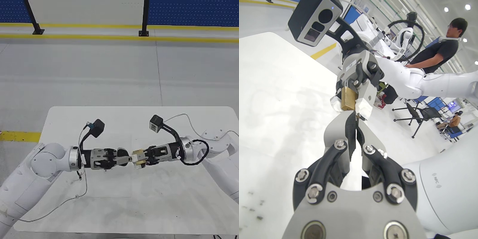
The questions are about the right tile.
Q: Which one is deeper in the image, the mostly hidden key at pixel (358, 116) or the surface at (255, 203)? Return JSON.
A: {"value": "surface at (255, 203)"}
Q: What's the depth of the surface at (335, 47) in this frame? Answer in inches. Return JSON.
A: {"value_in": 114.0}
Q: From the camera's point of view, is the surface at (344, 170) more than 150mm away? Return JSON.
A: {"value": false}
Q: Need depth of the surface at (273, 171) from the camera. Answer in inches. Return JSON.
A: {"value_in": 8.6}
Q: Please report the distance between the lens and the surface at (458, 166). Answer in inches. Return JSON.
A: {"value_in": 10.2}
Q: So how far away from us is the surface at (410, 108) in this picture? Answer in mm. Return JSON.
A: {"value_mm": 2525}
